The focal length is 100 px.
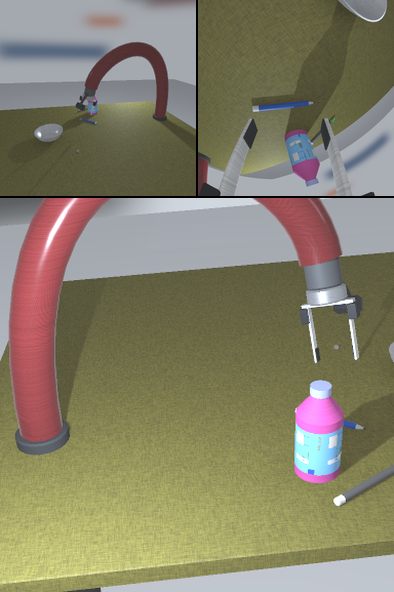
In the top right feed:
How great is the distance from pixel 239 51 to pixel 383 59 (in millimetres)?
348

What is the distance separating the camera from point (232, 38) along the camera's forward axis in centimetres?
10.1

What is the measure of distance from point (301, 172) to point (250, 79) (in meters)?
0.213

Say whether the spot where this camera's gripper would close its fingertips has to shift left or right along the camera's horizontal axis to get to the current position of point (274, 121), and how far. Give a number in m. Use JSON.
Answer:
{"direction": "left", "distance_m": 0.040}

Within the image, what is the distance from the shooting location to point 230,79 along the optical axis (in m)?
0.135

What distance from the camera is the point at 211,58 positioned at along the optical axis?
10.4cm

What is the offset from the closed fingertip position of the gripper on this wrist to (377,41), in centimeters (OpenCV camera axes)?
(20.5, -16.3, 6.5)

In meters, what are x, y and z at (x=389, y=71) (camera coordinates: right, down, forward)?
(0.335, -0.095, 0.231)

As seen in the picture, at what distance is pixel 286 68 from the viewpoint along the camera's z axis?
15.3cm

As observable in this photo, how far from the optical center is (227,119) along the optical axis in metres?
0.179

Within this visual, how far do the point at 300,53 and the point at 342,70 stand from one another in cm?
9.8

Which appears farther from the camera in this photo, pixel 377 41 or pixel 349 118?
pixel 349 118

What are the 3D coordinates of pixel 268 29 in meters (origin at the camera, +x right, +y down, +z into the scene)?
(-0.038, -0.094, 0.110)

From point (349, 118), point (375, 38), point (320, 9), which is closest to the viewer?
point (320, 9)

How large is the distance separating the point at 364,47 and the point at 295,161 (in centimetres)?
29.6

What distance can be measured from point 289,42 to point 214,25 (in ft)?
0.389

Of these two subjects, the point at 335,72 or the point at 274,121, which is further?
the point at 274,121

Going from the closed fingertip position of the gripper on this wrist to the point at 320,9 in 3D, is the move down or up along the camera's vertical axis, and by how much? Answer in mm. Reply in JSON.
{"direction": "up", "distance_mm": 160}

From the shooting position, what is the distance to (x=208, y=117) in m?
0.160

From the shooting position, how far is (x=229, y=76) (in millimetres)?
131

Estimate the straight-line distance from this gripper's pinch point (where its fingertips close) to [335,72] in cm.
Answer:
14.7

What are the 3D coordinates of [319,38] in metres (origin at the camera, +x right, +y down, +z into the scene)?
(0.036, -0.094, 0.134)

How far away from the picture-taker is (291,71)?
158 mm

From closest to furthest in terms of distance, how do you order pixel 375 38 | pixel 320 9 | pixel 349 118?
pixel 320 9 < pixel 375 38 < pixel 349 118

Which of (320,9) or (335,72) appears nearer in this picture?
(320,9)

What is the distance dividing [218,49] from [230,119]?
14.4 cm

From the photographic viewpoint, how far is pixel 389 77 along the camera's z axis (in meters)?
0.251
